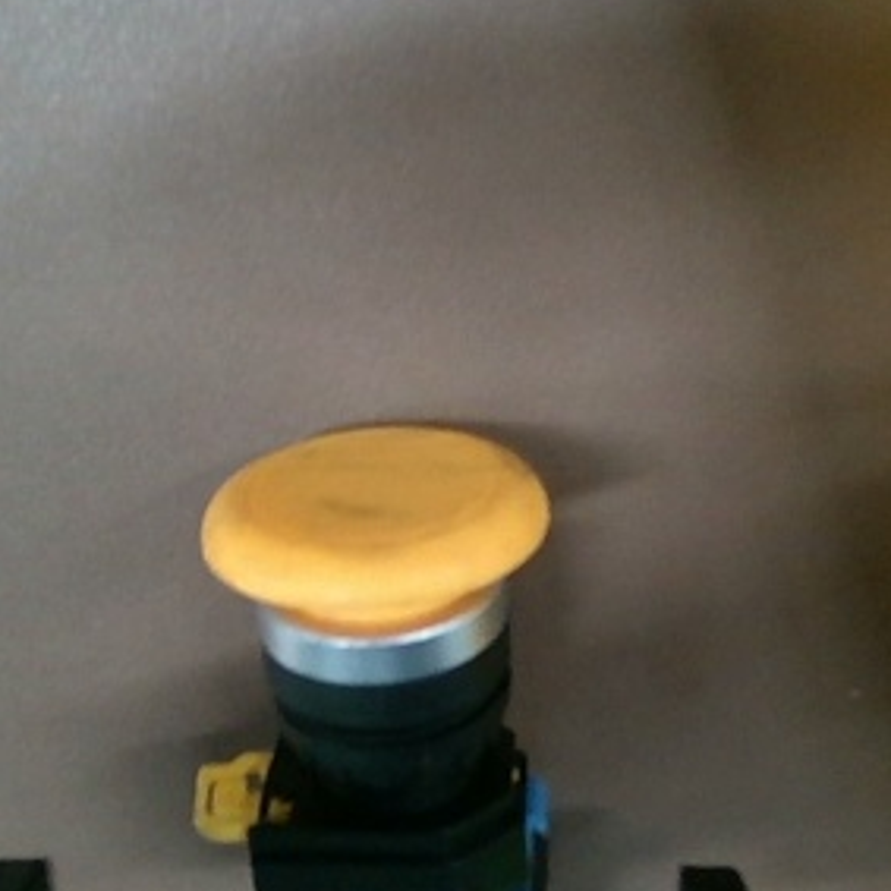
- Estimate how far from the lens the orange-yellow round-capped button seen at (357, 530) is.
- 13.5 cm
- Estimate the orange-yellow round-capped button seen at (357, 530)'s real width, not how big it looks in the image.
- 3.9 cm
